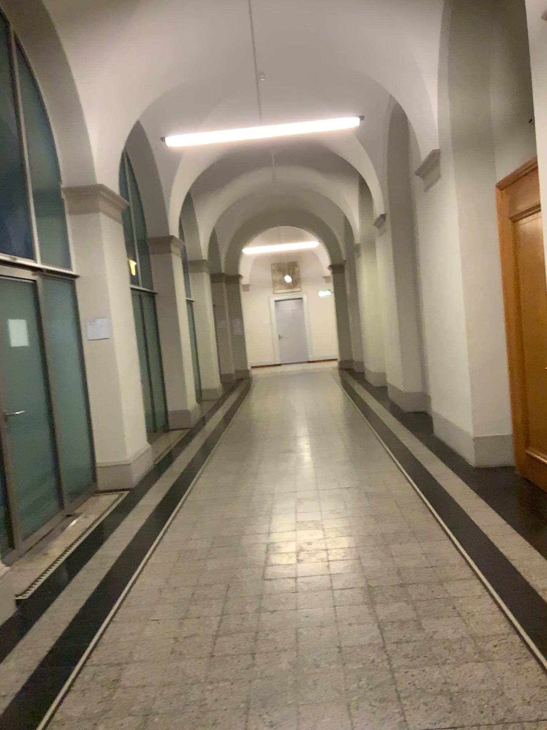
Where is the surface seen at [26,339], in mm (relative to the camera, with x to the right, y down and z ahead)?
(-1974, -141, 4867)

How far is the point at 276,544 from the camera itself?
4.12 meters

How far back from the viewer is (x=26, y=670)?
2.86m

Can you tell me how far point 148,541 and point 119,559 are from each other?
299mm

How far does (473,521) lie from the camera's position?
4199 millimetres

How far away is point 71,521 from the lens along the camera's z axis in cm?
489

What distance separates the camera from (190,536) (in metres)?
4.43

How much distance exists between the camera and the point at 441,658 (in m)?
2.62

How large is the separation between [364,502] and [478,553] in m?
1.28

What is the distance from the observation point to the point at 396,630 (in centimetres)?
288

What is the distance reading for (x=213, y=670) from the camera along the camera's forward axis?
270cm

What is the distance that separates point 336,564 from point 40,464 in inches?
101

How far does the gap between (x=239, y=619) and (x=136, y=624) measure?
0.55 metres

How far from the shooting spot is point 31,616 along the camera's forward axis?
3410mm

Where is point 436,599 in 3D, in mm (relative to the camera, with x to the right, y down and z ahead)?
(850, 1255, 3158)

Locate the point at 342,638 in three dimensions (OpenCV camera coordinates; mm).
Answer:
(327, 1322, 2857)
